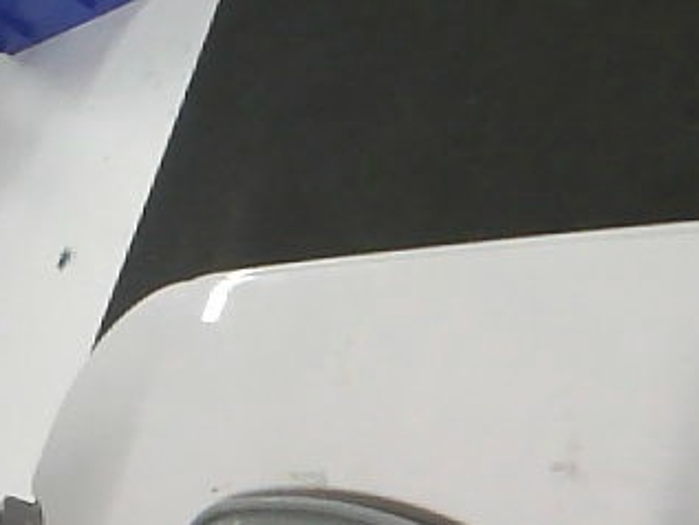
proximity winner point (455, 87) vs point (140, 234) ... point (455, 87)
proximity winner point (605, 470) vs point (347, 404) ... point (605, 470)
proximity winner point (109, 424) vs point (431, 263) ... point (431, 263)
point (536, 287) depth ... 0.25 metres
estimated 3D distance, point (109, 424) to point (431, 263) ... 0.14 metres
